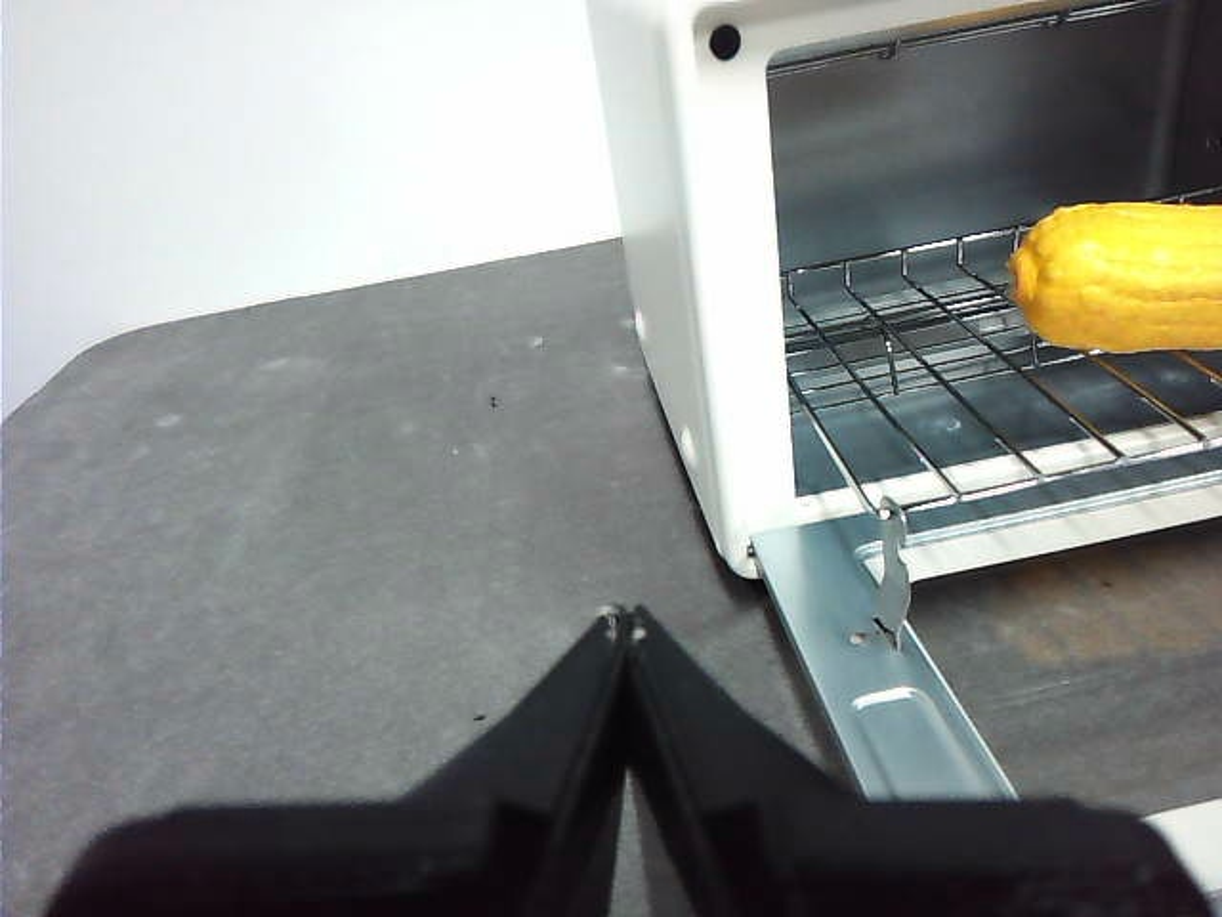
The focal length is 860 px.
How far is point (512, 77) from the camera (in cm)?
65.7
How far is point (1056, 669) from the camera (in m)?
0.27
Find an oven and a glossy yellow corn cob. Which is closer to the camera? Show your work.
Oven: pixel (837, 167), depth ~ 43.6 cm
Glossy yellow corn cob: pixel (1110, 276), depth ~ 25.4 cm
Comparison: 25.4 < 43.6
Closer: glossy yellow corn cob
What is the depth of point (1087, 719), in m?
0.25
